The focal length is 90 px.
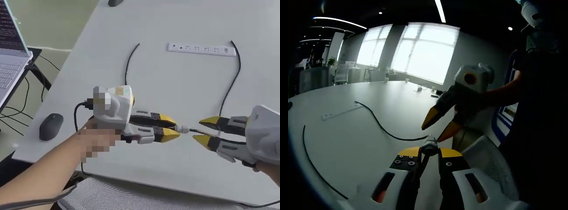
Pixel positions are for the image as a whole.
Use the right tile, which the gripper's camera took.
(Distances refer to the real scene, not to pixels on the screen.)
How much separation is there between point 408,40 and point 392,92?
2476 millimetres

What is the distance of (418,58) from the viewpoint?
2.45m

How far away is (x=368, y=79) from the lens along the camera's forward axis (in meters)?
2.73

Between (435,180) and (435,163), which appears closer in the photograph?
(435,180)

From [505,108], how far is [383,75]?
2504 mm

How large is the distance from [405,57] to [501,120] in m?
3.11

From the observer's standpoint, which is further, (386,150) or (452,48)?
(452,48)

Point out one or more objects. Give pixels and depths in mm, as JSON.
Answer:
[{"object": "gland", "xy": [428, 145], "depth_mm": 102}]

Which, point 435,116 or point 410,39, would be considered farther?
point 410,39

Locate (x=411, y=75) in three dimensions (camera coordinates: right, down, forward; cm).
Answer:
(-52.9, -90.6, 259.4)

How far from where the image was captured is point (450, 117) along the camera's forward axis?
0.77 m

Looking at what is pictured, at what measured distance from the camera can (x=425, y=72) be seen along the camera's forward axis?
2.48 m

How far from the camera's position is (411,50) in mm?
2451

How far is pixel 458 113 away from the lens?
0.607 ft

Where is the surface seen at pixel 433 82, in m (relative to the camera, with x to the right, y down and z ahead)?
(0.118, -0.623, 2.426)

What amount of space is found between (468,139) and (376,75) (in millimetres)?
2343

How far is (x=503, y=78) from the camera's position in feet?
5.79

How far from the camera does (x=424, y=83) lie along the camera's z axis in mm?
2516
